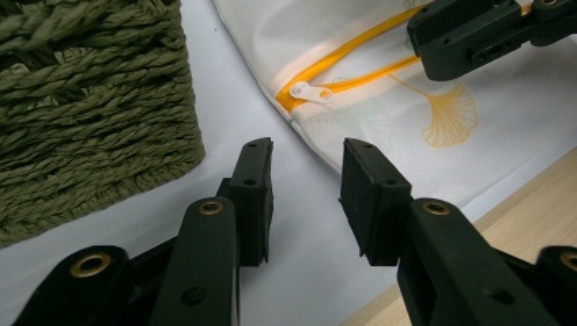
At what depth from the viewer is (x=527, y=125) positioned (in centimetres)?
17.6

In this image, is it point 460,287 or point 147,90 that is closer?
point 460,287

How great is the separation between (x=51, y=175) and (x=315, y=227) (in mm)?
102

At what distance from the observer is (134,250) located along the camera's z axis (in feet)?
0.392

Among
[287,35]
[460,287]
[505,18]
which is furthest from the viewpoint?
[287,35]

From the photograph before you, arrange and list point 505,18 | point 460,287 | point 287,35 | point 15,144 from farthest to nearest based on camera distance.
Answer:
point 287,35 > point 505,18 > point 15,144 > point 460,287

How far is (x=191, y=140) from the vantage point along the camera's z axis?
118 millimetres

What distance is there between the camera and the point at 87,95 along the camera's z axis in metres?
0.078

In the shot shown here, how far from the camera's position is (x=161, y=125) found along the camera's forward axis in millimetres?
103

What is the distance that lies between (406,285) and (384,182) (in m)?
0.025

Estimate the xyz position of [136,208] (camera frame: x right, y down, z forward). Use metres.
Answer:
(-0.065, 0.020, 0.127)

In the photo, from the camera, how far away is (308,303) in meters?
0.119

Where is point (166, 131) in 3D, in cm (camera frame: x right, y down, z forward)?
(-4.4, -1.2, 10.7)

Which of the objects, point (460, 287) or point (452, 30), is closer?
point (460, 287)

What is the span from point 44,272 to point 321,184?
118mm

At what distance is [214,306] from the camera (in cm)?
4.4

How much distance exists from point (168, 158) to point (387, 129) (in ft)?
0.368

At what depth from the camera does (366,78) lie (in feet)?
0.571

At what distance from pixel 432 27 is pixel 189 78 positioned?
0.121 m

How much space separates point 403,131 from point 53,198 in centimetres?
16.2

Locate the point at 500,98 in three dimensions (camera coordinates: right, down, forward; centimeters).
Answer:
(13.2, -4.1, 18.3)

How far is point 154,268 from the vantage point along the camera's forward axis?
0.204 ft
